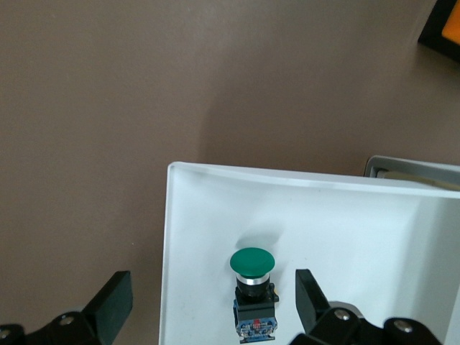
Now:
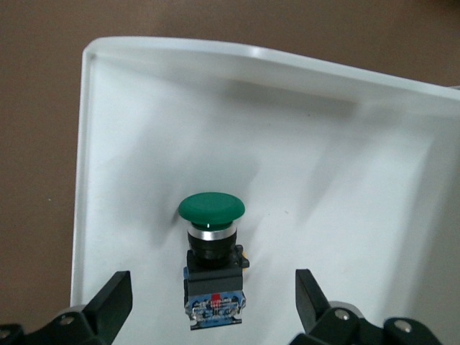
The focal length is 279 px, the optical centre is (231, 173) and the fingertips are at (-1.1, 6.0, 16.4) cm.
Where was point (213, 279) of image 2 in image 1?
[254, 310]
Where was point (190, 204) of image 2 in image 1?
[237, 259]
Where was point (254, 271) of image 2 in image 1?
[282, 301]
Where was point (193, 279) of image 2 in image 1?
[241, 310]
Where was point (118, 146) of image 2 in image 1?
[189, 220]
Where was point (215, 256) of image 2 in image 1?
[256, 295]
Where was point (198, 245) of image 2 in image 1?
[243, 287]
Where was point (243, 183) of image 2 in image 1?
[273, 241]
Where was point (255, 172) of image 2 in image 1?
[281, 233]
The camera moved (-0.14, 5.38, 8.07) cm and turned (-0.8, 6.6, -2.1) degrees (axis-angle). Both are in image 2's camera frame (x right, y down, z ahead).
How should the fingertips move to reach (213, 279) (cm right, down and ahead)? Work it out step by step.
Same point in image 1: (254, 310)
Lens distortion: small
With the camera's turn undone = (254, 310) rotated by (0.8, -6.6, 2.1) degrees = (217, 305)
Disparity in y = 305 - 279 = 26 px
Pixels from centre = 305 - 173 = 132 px
Depth = (focal length × move down - pixels from centre × move ahead) / disparity = (279 × 5.38 - 132 × 8.07) / 26 = (1501.02 - 1065.24) / 26 = 435.78 / 26 = 16.8 cm
Right of the camera = (x - centre x) × depth / focal length = (213 - 231) × 16.8 / 279 = -1.1 cm
Down from the camera = (y - centre y) × depth / focal length = (279 - 173) × 16.8 / 279 = 6.4 cm
From the fingertips = (right, down, depth) - fingertips = (-1.1, 6.4, 16.8) - (-1.1, 6.0, 16.4) = (0.0, 0.4, 0.4) cm
If I closed now, would that point be between the fingertips? yes
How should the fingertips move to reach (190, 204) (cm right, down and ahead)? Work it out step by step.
Same point in image 1: (237, 259)
Lens distortion: small
With the camera's turn undone = (237, 259) rotated by (0.8, -6.6, 2.1) degrees = (202, 255)
Disparity in y = 255 - 204 = 51 px
Pixels from centre = 255 - 173 = 82 px
Depth = (focal length × move down - pixels from centre × move ahead) / disparity = (279 × 5.38 - 82 × 8.07) / 51 = (1501.02 - 661.74) / 51 = 839.28 / 51 = 16.5 cm
Right of the camera = (x - centre x) × depth / focal length = (190 - 231) × 16.5 / 279 = -2.4 cm
Down from the camera = (y - centre y) × depth / focal length = (204 - 173) × 16.5 / 279 = 1.8 cm
From the fingertips = (right, down, depth) - fingertips = (-2.4, 1.8, 16.5) - (-1.1, 6.0, 16.4) = (-1.3, -4.2, 0.1) cm
If I closed now, would that point be between the fingertips? no
